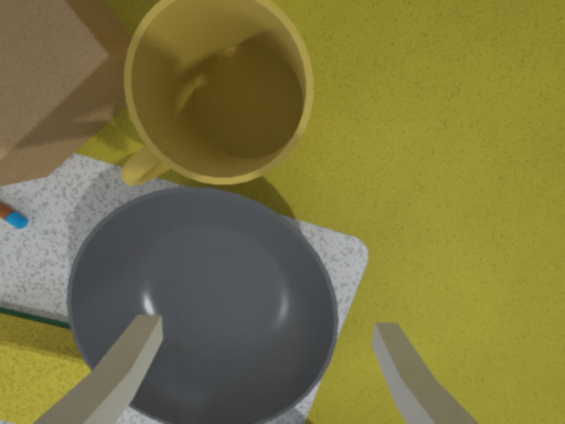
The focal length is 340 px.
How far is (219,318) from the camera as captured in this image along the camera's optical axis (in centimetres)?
27.0

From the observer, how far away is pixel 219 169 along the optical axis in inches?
6.83

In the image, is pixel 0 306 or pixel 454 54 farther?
pixel 0 306

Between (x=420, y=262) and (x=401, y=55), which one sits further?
(x=420, y=262)

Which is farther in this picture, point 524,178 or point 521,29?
point 524,178

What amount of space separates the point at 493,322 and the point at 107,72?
0.32 meters

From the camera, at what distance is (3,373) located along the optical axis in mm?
252

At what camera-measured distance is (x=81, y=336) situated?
233 mm

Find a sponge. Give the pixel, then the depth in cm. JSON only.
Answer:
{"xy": [35, 364], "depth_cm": 24.9}

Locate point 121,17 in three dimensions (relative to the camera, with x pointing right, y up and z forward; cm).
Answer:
(-10.6, 12.8, 22.2)

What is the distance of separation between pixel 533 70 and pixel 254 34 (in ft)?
0.59

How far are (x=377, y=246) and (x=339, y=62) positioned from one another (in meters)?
0.13

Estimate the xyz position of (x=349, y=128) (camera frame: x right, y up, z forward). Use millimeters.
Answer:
(46, 58, 233)

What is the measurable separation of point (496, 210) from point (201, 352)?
0.25m

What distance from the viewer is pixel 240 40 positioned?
0.21m

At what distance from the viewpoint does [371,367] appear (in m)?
0.28

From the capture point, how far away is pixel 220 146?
23.6 cm

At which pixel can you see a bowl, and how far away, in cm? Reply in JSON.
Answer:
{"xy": [210, 303], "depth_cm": 26.7}

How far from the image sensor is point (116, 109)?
0.23 meters

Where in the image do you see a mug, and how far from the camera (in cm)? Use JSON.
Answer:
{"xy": [215, 89], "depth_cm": 22.7}
